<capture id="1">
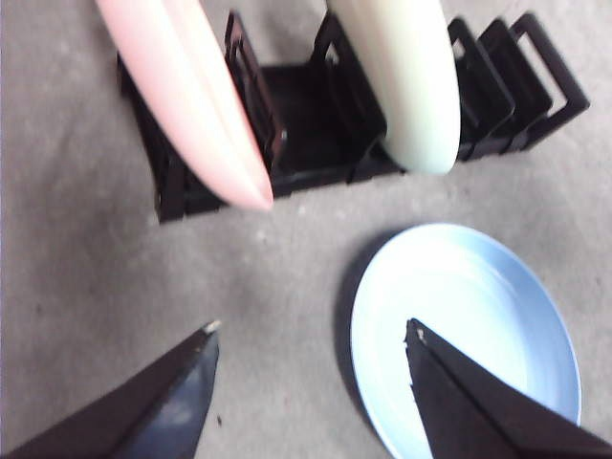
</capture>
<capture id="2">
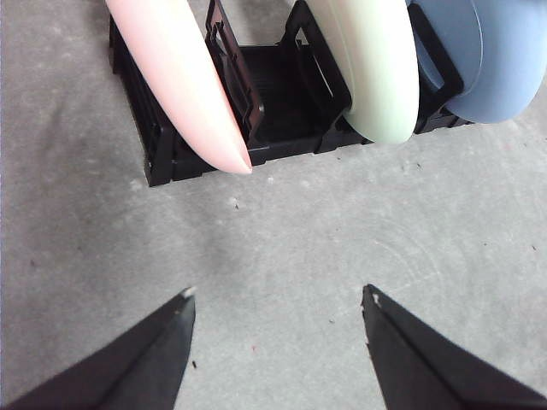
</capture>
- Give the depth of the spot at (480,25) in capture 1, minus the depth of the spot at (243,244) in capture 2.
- 24.1 centimeters
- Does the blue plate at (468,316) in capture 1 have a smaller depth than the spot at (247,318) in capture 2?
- nope
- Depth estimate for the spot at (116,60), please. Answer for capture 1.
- 34.2 centimeters
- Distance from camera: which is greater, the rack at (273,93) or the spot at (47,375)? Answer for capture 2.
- the rack at (273,93)
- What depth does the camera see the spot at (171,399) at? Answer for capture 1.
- 8.9 centimeters
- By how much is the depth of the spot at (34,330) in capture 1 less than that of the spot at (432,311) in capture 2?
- 10.7 centimeters
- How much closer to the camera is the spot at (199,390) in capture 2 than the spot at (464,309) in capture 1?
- 10.7 centimeters
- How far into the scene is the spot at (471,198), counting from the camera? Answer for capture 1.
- 42.8 centimeters
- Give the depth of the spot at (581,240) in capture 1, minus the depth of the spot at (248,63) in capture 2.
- 8.5 centimeters
